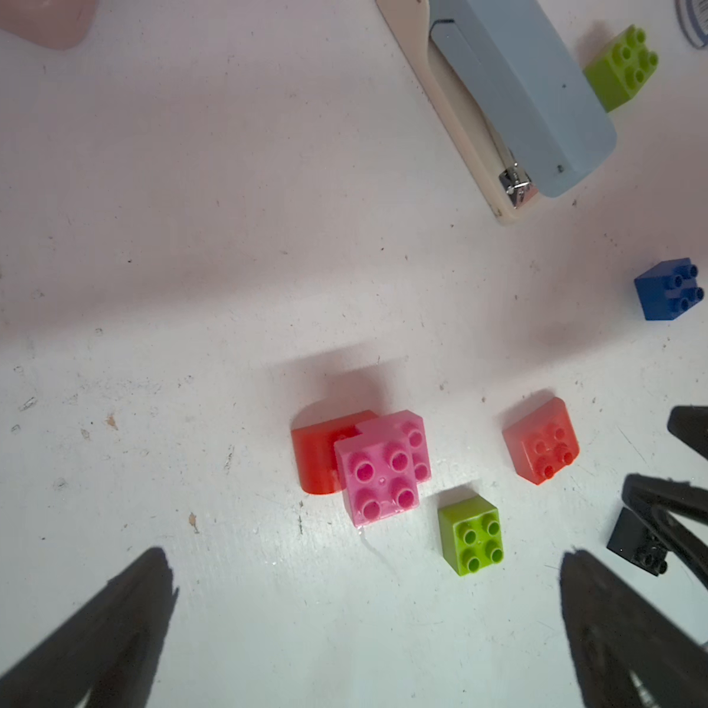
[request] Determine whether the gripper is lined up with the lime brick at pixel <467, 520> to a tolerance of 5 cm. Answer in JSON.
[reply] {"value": false}
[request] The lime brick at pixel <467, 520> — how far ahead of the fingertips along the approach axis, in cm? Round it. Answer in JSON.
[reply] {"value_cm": 10}
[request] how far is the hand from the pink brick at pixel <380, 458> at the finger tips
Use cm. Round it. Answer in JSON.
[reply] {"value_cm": 8}
